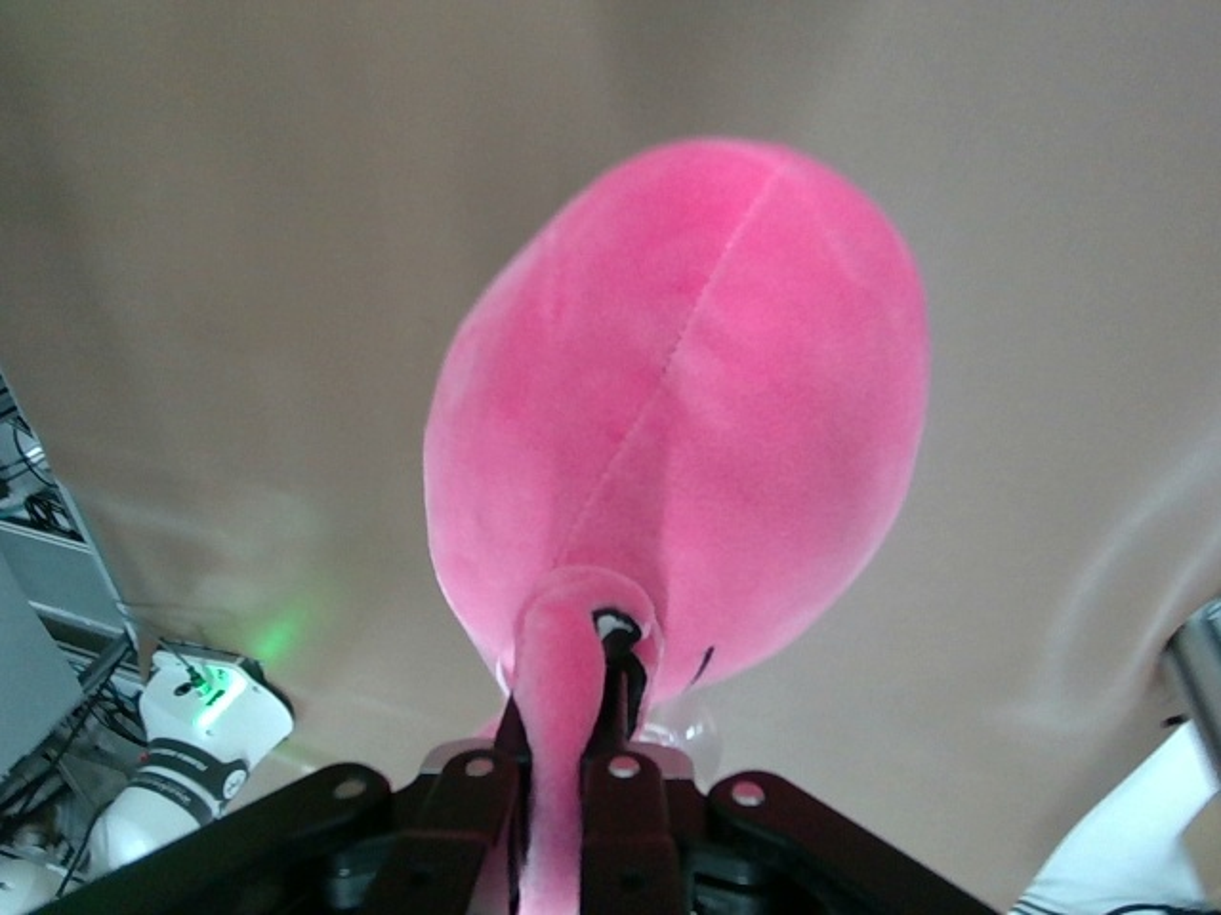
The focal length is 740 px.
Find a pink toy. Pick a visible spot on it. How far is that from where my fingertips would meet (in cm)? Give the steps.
Where the fingertips would meet: at (569, 744), depth ~ 16.4 cm
Pink toy: at (676, 420), depth ~ 16.7 cm
Forward = object depth - fingertip depth = 16.7 - 16.4 = 0.3 cm
Right of the fingertips ~ 2.4 cm
Down from the fingertips ~ -7.2 cm
Straight-line distance = sqrt(forward**2 + right**2 + down**2) = sqrt(0.3**2 + 2.4**2 + (-7.2)**2) = 7.6 cm
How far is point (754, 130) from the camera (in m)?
0.449
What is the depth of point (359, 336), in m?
0.624
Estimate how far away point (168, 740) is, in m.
0.930
